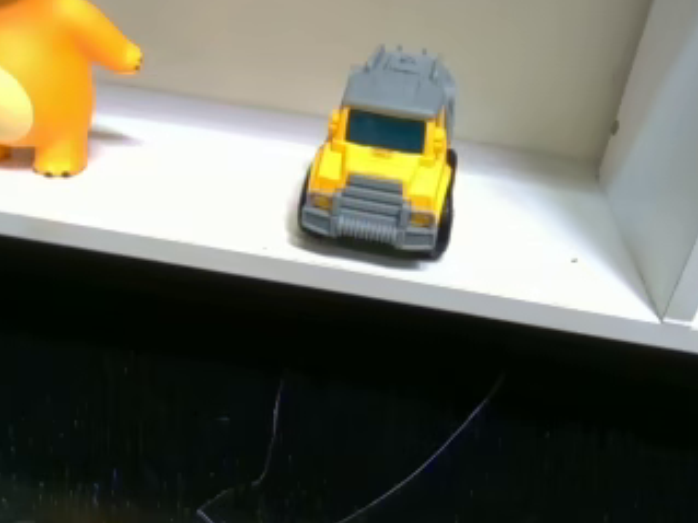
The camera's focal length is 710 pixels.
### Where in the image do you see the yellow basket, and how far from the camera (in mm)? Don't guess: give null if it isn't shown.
null

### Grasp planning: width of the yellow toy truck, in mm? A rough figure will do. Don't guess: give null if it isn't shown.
53 millimetres.

